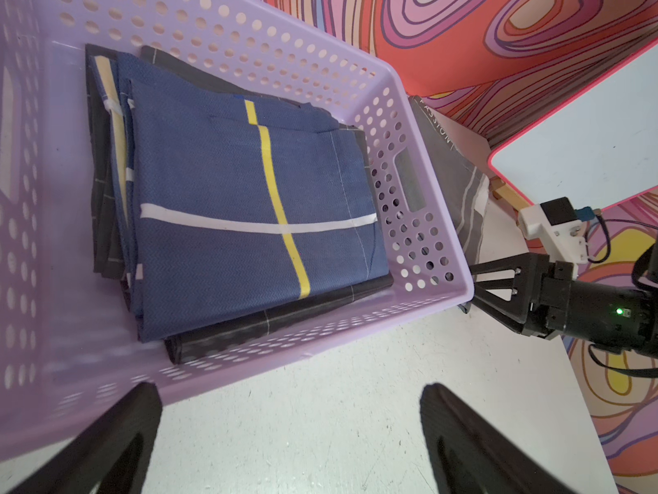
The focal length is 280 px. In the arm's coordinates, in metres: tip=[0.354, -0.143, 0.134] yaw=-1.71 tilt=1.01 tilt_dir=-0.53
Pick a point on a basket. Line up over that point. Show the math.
Basket: at (34, 354)
Where the gripper would land: (197, 389)
Gap right in the image ≈ -0.089 m
Gap up in the image ≈ 0.017 m
Image right, in the arm's axes = (cos(yaw), sin(yaw)) = (cos(-1.71), sin(-1.71)) = (-0.139, -0.990)
Image up, in the arm's axes = (-sin(yaw), cos(yaw)) = (0.990, -0.139)
Move = gap right * image right + gap up * image up = -0.089 * (-0.139, -0.990) + 0.017 * (0.990, -0.139) = (0.029, 0.086) m
New position = tip + move = (0.354, -0.143) + (0.029, 0.086) = (0.383, -0.057) m
Length of the move = sqrt(0.029^2 + 0.086^2) = 0.091 m
Lined up before moving (within 0.02 m)? 0.091 >= 0.02, so no
